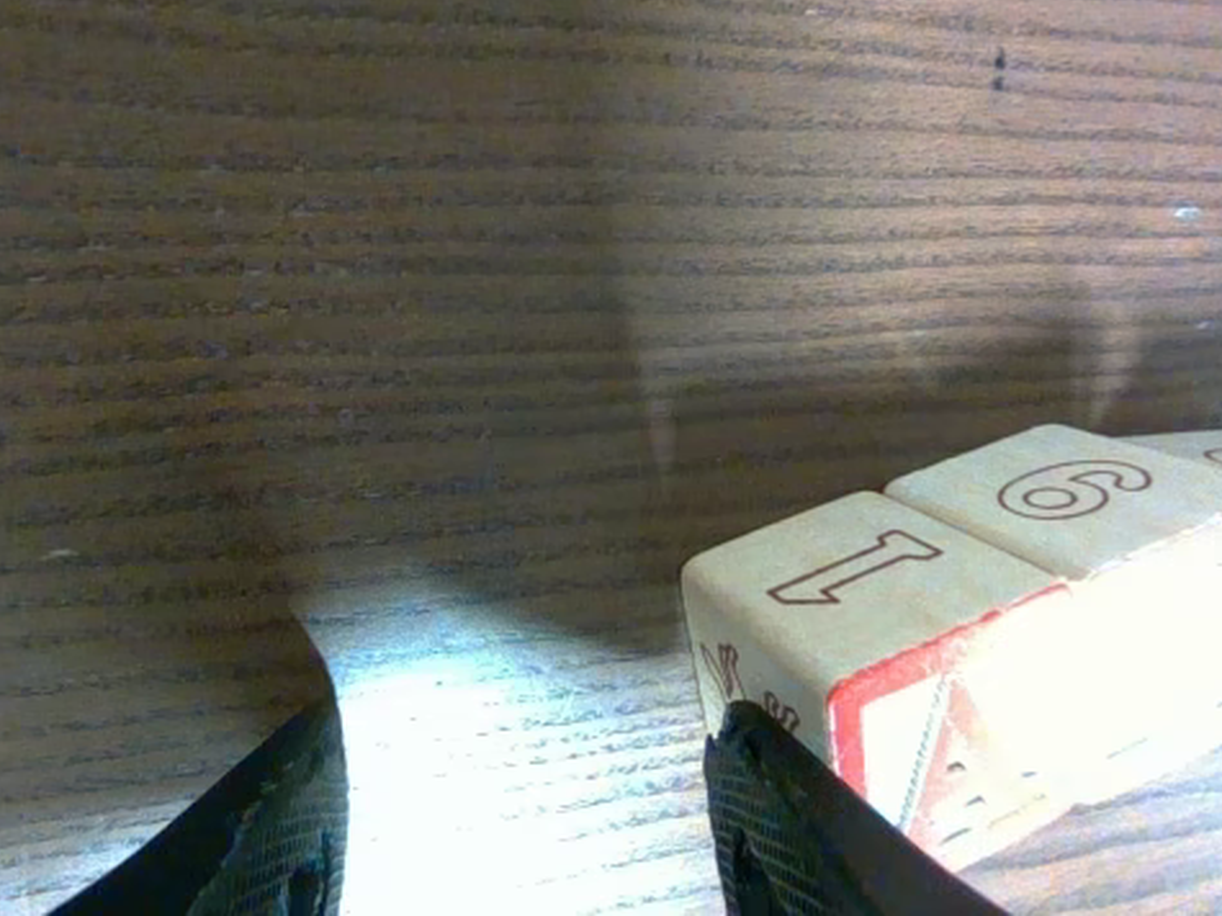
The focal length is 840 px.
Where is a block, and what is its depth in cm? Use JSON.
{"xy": [1164, 531], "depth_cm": 8.7}
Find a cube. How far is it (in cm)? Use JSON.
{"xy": [855, 605], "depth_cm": 8.6}
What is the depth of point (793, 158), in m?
0.09
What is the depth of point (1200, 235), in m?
0.12
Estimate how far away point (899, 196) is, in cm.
9.9
